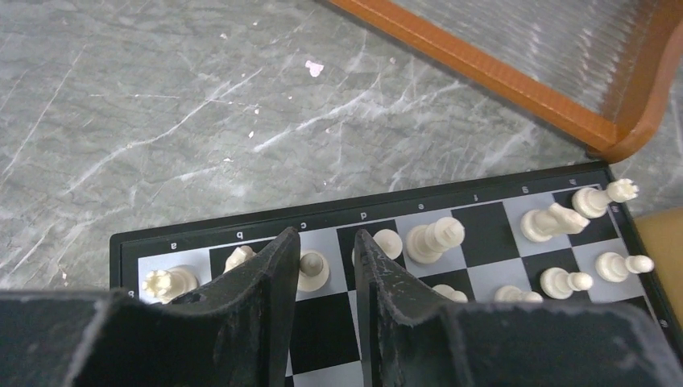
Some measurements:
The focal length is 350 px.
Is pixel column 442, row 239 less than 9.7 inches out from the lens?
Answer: yes
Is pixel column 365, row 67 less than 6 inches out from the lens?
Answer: no
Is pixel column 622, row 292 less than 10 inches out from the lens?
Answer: yes
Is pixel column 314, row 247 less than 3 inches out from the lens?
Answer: no
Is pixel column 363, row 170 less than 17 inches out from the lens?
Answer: yes
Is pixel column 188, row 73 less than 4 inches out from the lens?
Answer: no
